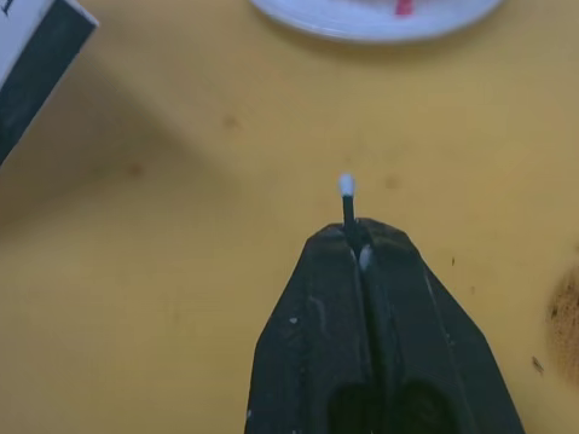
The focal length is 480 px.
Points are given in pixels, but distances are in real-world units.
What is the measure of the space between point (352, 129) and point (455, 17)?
0.207 ft

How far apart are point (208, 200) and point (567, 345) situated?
0.107 meters

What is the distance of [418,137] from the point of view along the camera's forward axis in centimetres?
15.6

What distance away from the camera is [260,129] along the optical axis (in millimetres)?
162

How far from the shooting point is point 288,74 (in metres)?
0.177

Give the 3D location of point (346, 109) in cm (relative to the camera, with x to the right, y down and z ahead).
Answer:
(2.0, -3.8, 16.5)

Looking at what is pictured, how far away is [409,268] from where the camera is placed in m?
0.077

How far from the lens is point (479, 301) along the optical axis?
0.124 meters

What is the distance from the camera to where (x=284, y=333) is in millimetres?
68

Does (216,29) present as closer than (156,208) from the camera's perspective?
No

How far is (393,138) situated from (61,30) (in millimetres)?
102

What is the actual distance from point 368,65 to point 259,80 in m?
0.042

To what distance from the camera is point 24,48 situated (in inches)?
4.63

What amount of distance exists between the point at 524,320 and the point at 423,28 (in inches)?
4.30

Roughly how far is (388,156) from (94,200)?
0.095m

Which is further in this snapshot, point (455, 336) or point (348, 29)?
point (348, 29)

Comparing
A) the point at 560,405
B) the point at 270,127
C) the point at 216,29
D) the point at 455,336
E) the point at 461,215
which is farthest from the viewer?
the point at 216,29

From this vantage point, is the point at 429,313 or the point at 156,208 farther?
the point at 156,208

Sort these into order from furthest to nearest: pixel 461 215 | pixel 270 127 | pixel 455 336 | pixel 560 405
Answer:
pixel 270 127, pixel 461 215, pixel 560 405, pixel 455 336

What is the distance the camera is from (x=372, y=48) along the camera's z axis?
0.182 m

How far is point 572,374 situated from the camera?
113 millimetres

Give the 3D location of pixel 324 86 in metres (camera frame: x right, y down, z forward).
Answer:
(0.013, -0.049, 0.173)

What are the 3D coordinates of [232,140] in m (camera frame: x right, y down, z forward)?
(-0.019, -0.026, 0.160)
